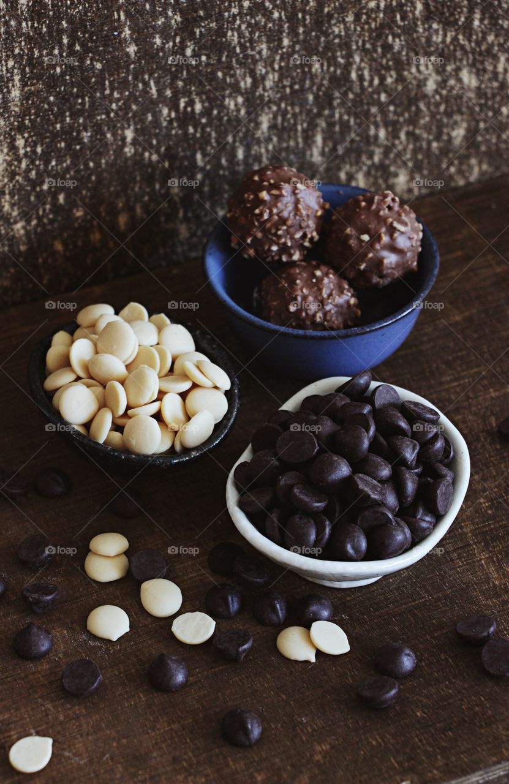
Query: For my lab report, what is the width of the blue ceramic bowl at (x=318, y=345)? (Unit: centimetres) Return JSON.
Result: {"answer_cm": 6.6}
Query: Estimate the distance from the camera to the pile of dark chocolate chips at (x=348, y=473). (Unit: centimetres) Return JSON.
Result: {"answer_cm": 35.2}
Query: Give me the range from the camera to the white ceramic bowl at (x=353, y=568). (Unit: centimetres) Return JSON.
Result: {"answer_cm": 33.9}
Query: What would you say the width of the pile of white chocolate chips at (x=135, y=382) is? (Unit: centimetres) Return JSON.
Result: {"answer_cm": 5.9}
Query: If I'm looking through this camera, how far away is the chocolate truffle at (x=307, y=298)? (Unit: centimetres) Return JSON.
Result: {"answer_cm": 39.4}
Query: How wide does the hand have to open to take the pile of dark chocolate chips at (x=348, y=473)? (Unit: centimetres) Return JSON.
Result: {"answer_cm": 6.4}
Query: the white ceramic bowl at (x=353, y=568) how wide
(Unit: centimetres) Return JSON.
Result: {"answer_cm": 6.5}
